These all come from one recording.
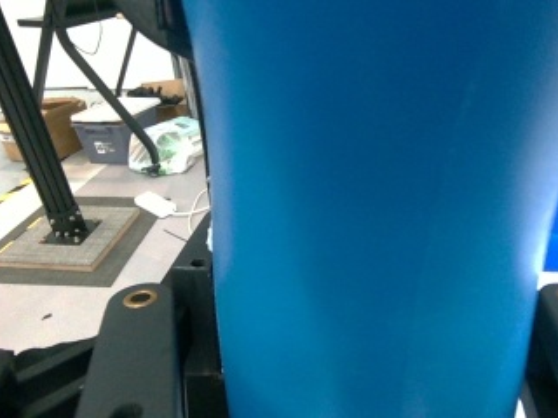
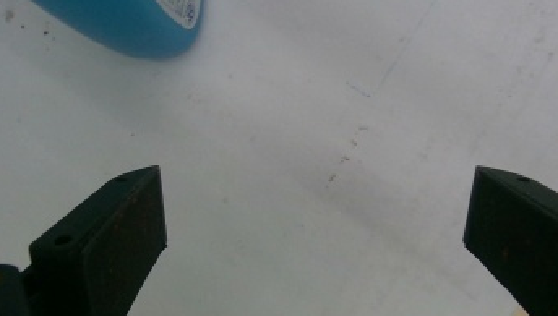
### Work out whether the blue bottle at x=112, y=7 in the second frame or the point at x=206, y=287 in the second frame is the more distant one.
the point at x=206, y=287 in the second frame

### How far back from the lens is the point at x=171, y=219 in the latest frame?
0.19 meters

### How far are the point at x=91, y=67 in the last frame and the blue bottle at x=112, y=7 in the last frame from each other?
0.08 meters

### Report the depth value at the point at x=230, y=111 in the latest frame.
0.18 meters

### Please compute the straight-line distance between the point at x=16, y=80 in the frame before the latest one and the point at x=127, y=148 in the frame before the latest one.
0.93 meters

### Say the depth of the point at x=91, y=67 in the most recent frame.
0.19 meters

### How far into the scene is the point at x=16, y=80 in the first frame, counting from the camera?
1.31 meters

